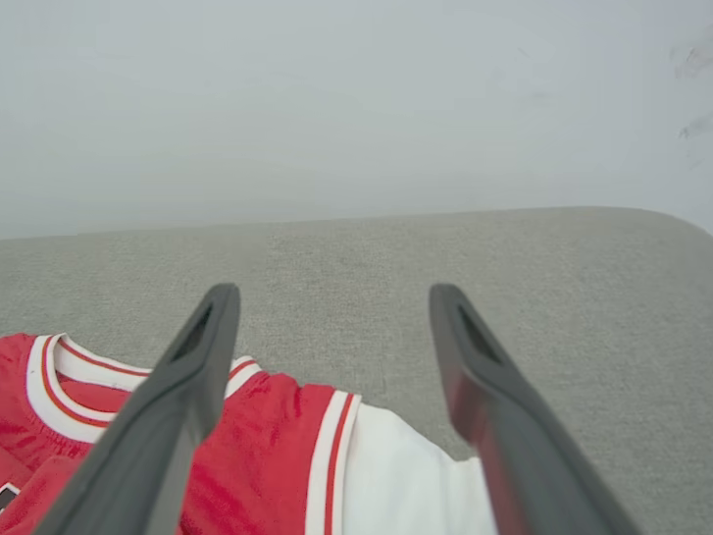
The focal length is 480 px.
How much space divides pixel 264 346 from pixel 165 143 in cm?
39.6

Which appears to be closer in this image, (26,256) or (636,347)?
(636,347)

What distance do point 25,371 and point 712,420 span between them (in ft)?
1.336

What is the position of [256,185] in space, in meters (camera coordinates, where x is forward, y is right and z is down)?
(0.630, -0.134, -0.111)

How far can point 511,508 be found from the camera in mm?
69

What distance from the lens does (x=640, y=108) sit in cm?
60.1

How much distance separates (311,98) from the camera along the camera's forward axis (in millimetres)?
575

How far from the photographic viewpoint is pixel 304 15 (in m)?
0.527

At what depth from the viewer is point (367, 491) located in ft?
0.760

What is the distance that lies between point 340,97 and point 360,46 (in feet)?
0.199

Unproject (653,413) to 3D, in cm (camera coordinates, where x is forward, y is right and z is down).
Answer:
(27.1, 16.4, 8.1)

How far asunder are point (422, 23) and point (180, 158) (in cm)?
33.5

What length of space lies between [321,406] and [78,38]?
20.76 inches

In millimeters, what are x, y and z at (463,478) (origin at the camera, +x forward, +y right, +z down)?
(236, 52, 103)

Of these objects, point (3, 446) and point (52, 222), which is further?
point (52, 222)

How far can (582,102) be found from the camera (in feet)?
1.947

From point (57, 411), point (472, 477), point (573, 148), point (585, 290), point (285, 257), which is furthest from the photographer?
point (573, 148)

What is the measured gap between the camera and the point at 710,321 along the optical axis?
13.25 inches

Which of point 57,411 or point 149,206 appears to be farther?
point 149,206

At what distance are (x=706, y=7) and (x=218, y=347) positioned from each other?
0.690 metres

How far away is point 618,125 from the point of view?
0.610 m

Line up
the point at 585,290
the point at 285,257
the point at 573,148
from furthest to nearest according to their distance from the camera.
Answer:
1. the point at 573,148
2. the point at 285,257
3. the point at 585,290

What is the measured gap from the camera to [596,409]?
0.893ft
